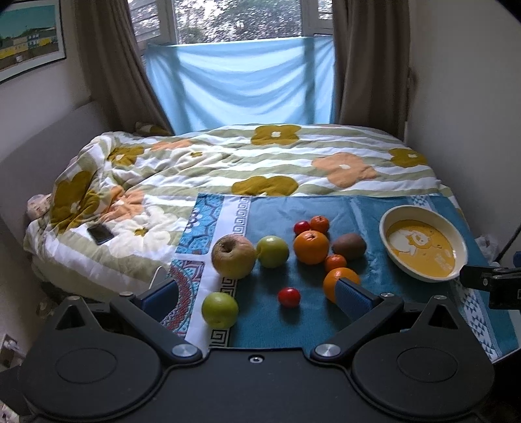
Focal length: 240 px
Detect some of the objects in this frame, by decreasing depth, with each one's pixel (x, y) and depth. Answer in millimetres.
light blue cloth: [198, 87]; 1494 mm
brown curtain: [372, 37]; 1023 mm
floral striped blanket: [120, 211]; 905 mm
black smartphone: [101, 234]; 798 mm
small red tomato: [301, 226]; 455 mm
white and yellow bowl: [395, 214]; 453 mm
orange fruit: [319, 223]; 451 mm
brown kiwi: [351, 246]; 395 mm
green apple: [272, 252]; 388 mm
orange fruit: [310, 247]; 388 mm
orange fruit: [333, 261]; 376 mm
small red tomato: [288, 297]; 341 mm
orange fruit: [330, 281]; 338 mm
green apple: [220, 310]; 311 mm

